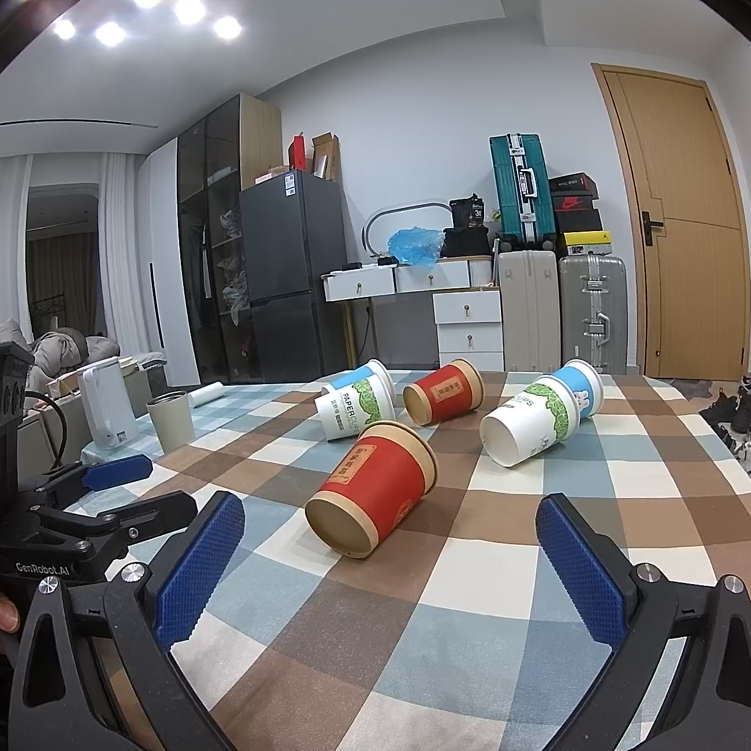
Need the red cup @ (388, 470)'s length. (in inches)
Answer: about 4.1 in
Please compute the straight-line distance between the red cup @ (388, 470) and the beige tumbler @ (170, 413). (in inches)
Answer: about 20.3 in
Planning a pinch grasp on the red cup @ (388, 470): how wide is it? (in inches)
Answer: about 2.3 in
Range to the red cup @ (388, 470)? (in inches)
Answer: about 9.4 in
